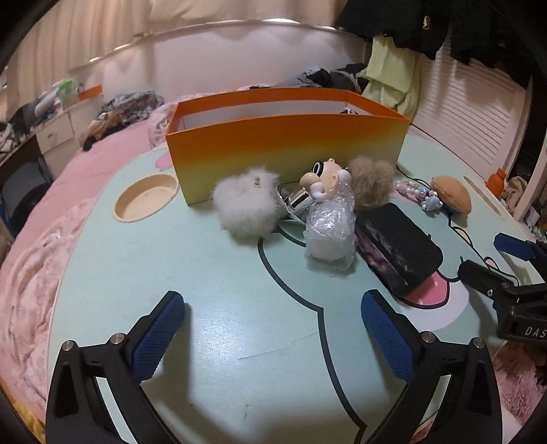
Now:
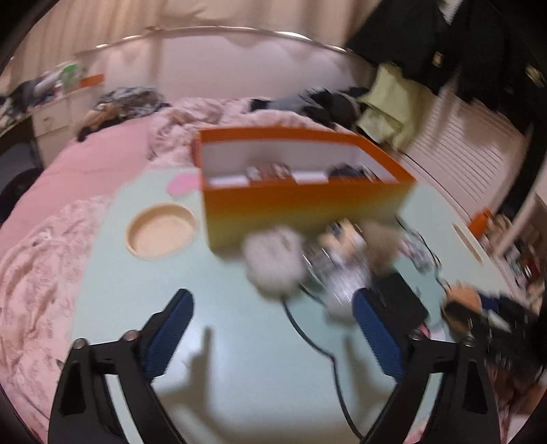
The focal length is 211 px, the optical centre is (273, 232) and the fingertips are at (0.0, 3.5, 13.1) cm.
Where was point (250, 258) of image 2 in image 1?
[220, 202]
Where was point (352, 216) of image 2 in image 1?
[339, 158]
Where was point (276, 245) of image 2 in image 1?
[247, 185]
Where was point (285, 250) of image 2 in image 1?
[256, 188]
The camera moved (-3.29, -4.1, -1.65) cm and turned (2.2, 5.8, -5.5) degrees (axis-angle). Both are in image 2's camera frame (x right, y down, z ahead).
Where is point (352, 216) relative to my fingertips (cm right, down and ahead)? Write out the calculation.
In image 1: (339, 158)
Lens distortion: too large to triangulate
Depth ~ 20.8 cm
Right of the camera ~ 8.2 cm
Down from the camera ~ -1.7 cm
Offset = (right, down, depth) - fingertips = (8.2, -1.7, 20.8) - (0.0, 3.5, 13.1) = (8.2, -5.2, 7.7) cm
Between the fingers? no
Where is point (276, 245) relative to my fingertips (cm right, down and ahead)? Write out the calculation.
In image 1: (247, 185)
Lens distortion: small
Without the rotation = (247, 185) rotated by (-2.2, -5.8, 5.5) degrees = (230, 189)
Parallax in y = 189 - 245 = -56 px
Pixels from centre = 189 - 232 = -43 px
Depth = (focal length * move down - pixels from centre * move ahead) / parallax = (211 * (-4.1) - (-43) * (-1.65)) / (-56) = (-865.1 - 70.95) / (-56) = -936.05 / (-56) = 16.7 cm
Right of the camera = (x - centre x) * depth / focal length = (276 - 273) * 16.7 / 211 = 0.2 cm
Down from the camera = (y - centre y) * depth / focal length = (245 - 232) * 16.7 / 211 = 1.0 cm
Offset = (right, down, depth) - fingertips = (0.2, 1.0, 16.7) - (0.0, 3.5, 13.1) = (0.2, -2.5, 3.6) cm
Between the fingers? no
